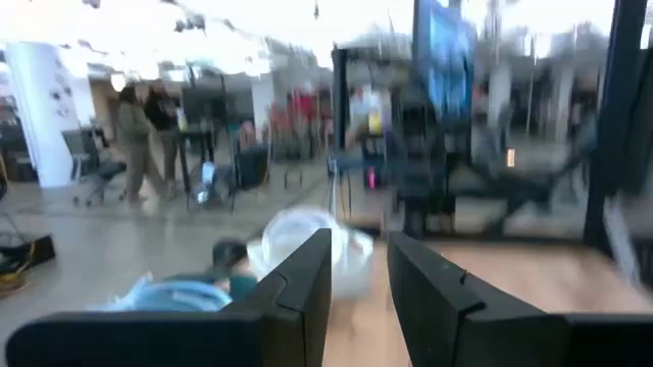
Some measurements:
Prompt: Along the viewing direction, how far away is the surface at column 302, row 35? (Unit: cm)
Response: 474.1

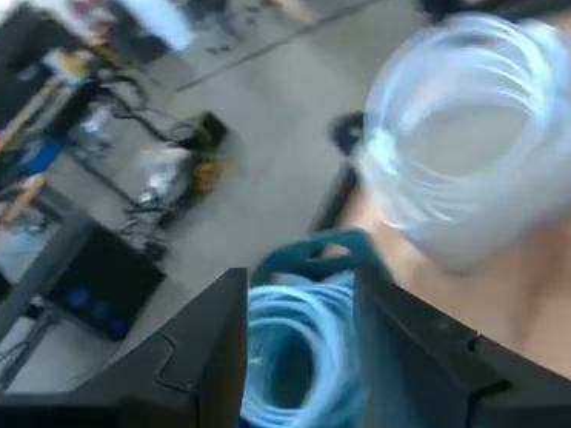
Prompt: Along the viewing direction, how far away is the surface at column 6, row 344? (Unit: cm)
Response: 303.3

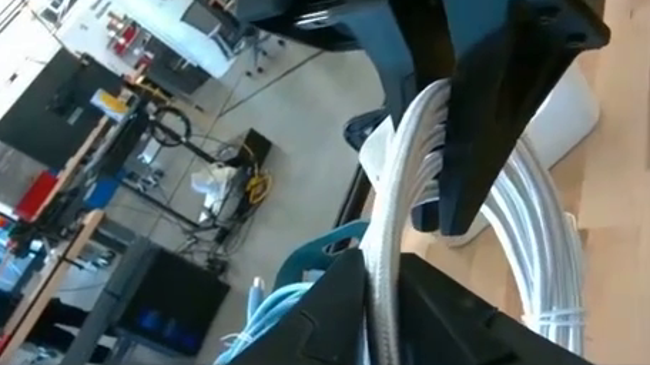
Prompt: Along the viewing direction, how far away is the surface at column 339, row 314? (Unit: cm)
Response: 7.3

